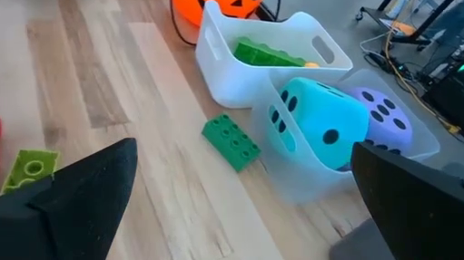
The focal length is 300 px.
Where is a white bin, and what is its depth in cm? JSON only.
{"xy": [232, 78], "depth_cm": 34.9}
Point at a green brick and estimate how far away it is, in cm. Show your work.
Location: (222, 132)
Edge pixels: (211, 120), (250, 162)
Size in pixels = √((250 - 211)² + (162 - 120)²) = 57 px
Real size ≈ 6.3 cm
Distance = focal length × real size / size in pixels = 300 × 6.3 / 57 = 33.2 cm
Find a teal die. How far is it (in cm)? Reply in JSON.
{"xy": [330, 114], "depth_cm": 29.4}
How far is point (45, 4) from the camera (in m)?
0.410
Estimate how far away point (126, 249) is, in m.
0.239
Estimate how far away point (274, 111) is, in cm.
31.7
